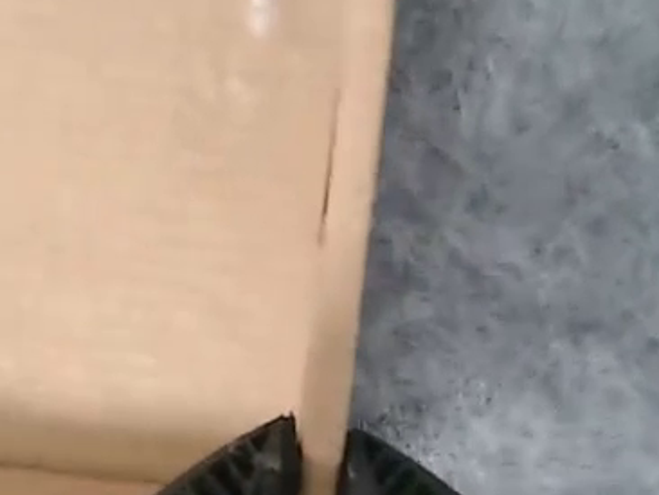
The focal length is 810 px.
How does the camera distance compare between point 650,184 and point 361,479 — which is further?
point 650,184

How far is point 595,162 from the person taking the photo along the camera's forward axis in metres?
0.149

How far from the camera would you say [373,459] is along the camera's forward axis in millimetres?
115

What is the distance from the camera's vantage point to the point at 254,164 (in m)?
0.151

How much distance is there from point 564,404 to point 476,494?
24mm

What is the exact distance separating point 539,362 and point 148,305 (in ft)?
0.244

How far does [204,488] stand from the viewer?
0.109 metres

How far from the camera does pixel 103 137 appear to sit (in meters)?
0.153

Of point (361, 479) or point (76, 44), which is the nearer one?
point (361, 479)

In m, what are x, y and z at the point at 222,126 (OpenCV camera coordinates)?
(-0.019, -0.022, 0.151)

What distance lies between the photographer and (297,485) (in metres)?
0.115

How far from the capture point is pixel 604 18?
5.83 inches

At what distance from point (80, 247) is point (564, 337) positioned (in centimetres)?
9.2

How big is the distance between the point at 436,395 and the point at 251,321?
3.8 cm

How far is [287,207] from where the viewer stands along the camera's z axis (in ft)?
0.491

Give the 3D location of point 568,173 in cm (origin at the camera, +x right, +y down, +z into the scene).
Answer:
(4.4, -1.4, 14.9)

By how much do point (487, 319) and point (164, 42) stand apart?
77 millimetres

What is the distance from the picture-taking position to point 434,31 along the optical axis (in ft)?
0.495

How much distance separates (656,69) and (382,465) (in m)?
0.088

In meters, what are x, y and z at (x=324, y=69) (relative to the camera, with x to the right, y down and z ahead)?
(-0.001, -0.032, 0.149)

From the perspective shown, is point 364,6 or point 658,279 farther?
point 658,279
